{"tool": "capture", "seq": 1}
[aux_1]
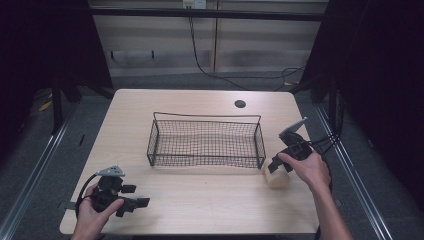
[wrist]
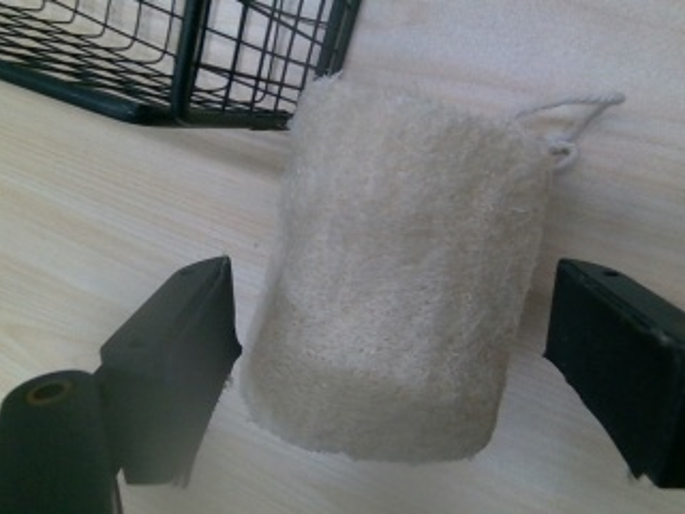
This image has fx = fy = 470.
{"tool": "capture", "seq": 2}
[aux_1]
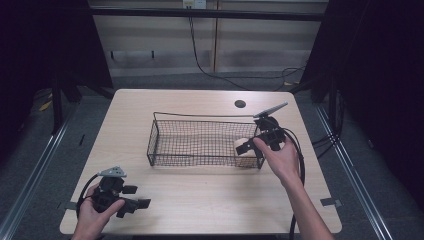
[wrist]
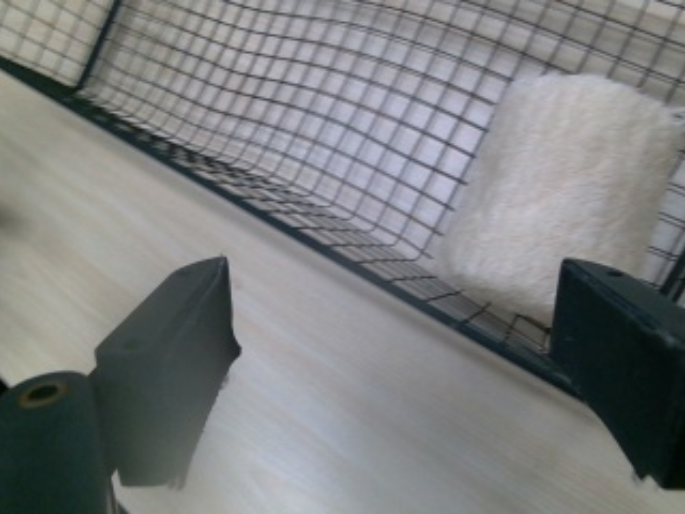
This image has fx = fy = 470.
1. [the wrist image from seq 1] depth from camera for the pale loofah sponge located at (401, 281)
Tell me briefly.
0.074 m or so.
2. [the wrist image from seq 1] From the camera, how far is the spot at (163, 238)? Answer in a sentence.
Its depth is about 0.177 m.
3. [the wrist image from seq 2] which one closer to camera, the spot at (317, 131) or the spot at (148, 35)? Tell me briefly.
The spot at (317, 131).
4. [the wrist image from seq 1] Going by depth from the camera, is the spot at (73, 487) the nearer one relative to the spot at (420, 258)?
Yes.
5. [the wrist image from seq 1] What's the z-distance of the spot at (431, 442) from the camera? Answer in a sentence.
I'd estimate 0.076 m.
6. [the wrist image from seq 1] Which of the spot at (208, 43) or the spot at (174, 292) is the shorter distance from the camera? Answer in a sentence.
It's the spot at (174, 292).
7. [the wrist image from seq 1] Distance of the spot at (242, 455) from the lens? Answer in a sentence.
I'd estimate 0.192 m.
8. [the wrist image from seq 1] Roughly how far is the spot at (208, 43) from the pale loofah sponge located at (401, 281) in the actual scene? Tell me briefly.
Roughly 0.120 m.
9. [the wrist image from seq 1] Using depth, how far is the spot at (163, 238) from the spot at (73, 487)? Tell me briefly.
About 0.138 m, straight-line.
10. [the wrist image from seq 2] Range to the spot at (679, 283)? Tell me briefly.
Around 0.177 m.
